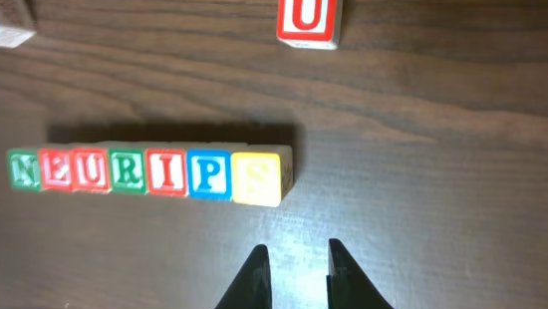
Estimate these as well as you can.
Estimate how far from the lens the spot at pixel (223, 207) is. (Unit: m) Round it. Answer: 0.24 meters
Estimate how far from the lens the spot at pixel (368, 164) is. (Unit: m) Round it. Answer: 0.20 meters
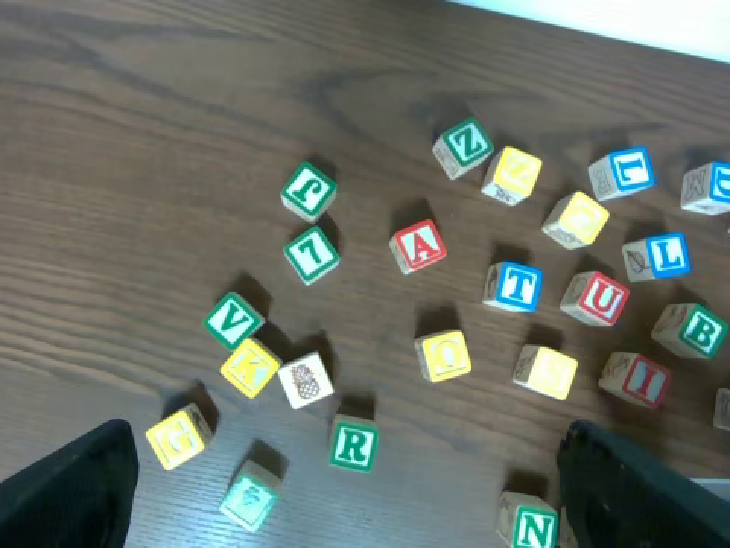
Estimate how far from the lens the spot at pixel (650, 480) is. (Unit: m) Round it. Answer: 0.07 meters
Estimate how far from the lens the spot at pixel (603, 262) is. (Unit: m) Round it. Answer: 0.40 meters
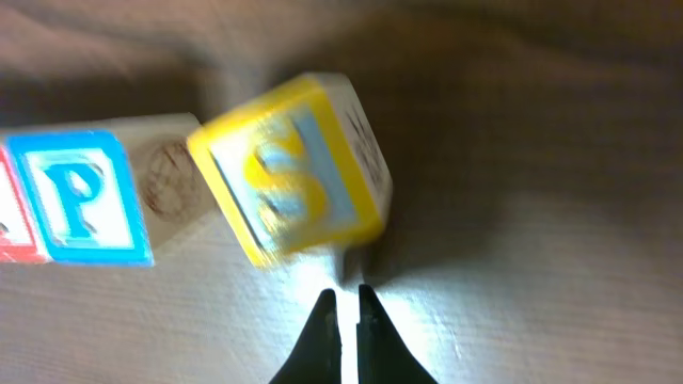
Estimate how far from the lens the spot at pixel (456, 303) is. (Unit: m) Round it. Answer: 0.10 meters
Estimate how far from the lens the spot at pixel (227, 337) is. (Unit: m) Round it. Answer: 0.12 meters
